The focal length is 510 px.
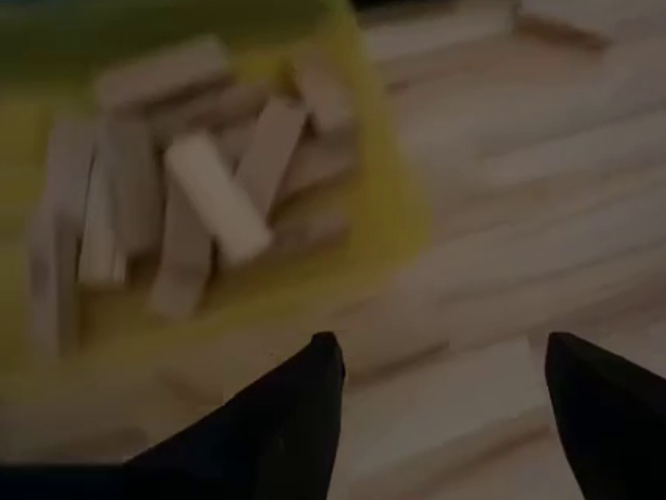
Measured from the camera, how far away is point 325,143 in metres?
0.313

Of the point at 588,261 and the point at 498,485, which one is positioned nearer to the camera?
the point at 498,485

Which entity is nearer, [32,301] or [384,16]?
[32,301]

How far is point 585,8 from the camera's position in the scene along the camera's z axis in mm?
381

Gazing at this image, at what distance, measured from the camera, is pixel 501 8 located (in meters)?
0.376

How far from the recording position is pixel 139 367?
295 millimetres

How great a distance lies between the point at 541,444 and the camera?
0.289 metres

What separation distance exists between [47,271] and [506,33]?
335mm

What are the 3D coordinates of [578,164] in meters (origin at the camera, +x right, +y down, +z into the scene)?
(0.174, -0.061, 0.342)

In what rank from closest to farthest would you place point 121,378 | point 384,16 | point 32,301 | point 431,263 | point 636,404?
point 636,404
point 32,301
point 121,378
point 431,263
point 384,16

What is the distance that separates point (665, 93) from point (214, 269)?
35.3cm

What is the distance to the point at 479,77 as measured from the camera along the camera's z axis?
35.8cm

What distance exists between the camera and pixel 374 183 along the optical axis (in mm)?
323

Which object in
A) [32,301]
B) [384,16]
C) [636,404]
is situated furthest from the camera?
[384,16]

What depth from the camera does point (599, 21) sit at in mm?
378

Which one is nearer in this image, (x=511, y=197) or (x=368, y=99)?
(x=368, y=99)

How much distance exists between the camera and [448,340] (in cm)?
30.5

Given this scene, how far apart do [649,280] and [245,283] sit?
0.265 m

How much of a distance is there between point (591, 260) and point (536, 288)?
0.046m

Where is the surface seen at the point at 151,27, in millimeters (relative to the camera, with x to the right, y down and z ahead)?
(-103, -128, 314)

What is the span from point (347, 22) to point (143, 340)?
8.44 inches

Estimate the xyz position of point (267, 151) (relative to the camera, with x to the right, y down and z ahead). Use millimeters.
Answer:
(-36, -56, 299)
